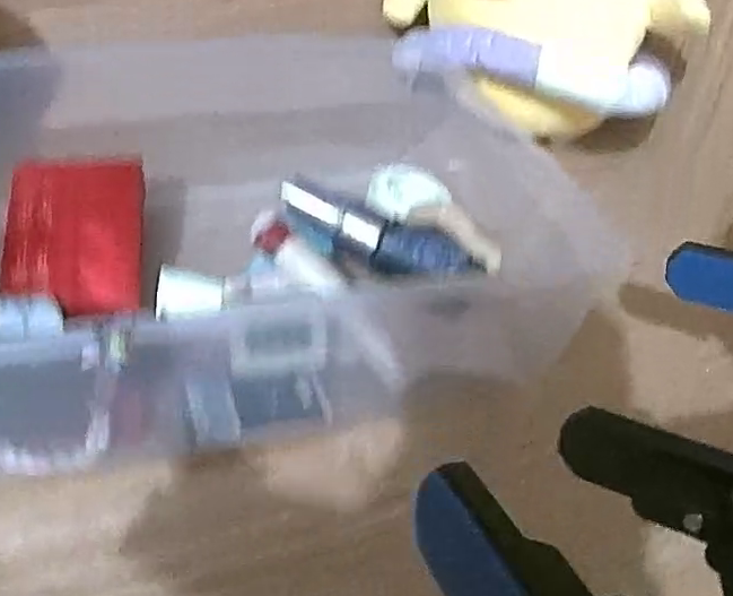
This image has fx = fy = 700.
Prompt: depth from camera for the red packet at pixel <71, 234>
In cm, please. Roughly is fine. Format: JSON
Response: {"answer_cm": 25}

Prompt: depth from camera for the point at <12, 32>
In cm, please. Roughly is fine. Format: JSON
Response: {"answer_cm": 34}

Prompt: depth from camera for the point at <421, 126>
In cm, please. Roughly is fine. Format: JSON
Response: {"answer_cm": 34}

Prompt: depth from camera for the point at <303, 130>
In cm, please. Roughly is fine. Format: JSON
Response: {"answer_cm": 33}

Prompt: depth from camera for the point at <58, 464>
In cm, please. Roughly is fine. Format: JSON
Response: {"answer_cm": 19}

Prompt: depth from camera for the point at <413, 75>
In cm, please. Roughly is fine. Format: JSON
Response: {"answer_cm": 34}

